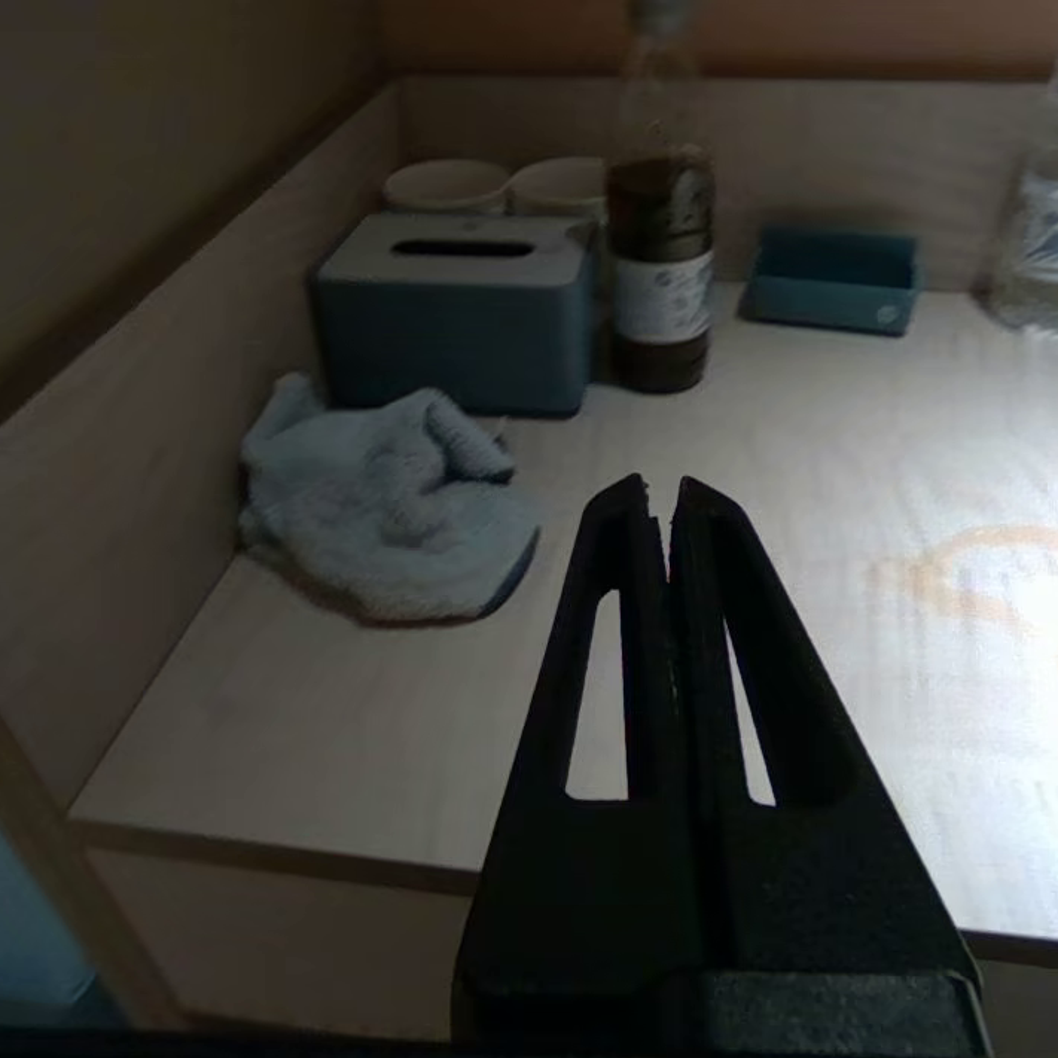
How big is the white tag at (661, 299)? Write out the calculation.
True span: about 5.5 cm
Opposite edges: (615, 299), (707, 299)
Span in pixels = 707 - 615 = 92 px
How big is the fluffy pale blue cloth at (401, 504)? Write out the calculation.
True span: about 15.0 cm
Opposite edges: (247, 487), (537, 520)
Span in pixels = sqrt((537 - 247)^2 + (520 - 487)^2) = 292 px
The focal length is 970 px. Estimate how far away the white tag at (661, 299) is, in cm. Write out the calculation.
Distance from the camera = focal length * true span / span in pixels = 970 * 5.5 / 92 = 58.0 cm
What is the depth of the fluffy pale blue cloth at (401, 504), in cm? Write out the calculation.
Distance from the camera = focal length * true span / span in pixels = 970 * 15.0 / 292 = 49.8 cm
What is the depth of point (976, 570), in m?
0.49
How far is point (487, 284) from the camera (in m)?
0.55
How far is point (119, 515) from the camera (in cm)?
40.4
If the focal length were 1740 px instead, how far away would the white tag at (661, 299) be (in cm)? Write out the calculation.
Distance from the camera = focal length * true span / span in pixels = 1740 * 5.5 / 92 = 104.0 cm
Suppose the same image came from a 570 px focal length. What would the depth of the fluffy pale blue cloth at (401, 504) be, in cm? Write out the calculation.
Distance from the camera = focal length * true span / span in pixels = 570 * 15.0 / 292 = 29.3 cm
